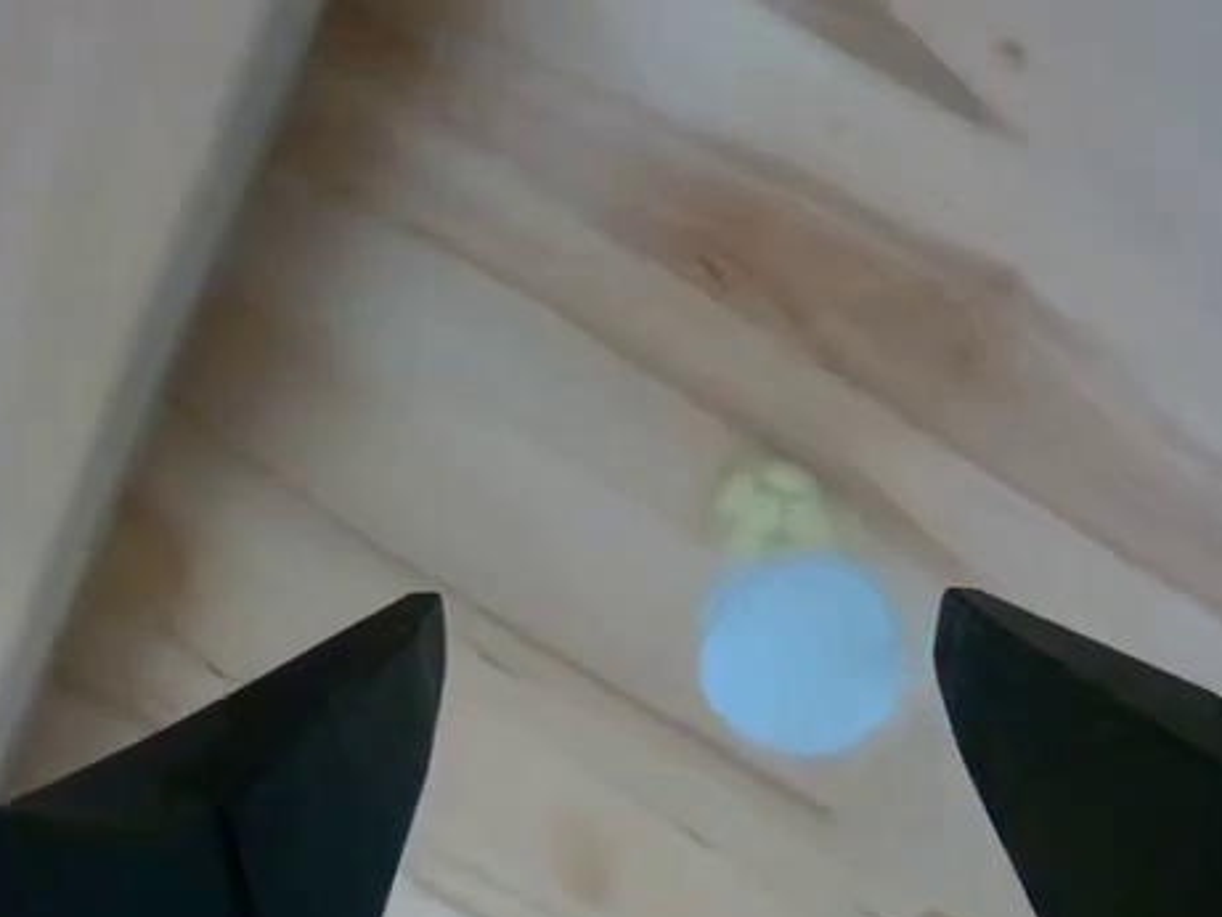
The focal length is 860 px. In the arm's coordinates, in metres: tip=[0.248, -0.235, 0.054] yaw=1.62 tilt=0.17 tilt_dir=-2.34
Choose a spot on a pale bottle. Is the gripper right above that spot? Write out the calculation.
Pale bottle: at (796, 645)
Where the gripper would land: (697, 626)
Gap right in the image ≈ 0.013 m
Gap up in the image ≈ -0.002 m
Image right, in the arm's axes = (cos(yaw), sin(yaw)) = (cos(1.62), sin(1.62)) = (-0.049, 0.999)
Image up, in the arm's axes = (-sin(yaw), cos(yaw)) = (-0.999, -0.049)
Move = gap right * image right + gap up * image up = 0.013 * (-0.049, 0.999) + (-0.002) * (-0.999, -0.049) = (0.001, 0.013) m
New position = tip + move = (0.248, -0.235) + (0.001, 0.013) = (0.249, -0.222) m
Length of the move = sqrt(0.001^2 + 0.013^2) = 0.013 m
Lined up (within 0.02 m)? 0.013 < 0.02, so yes
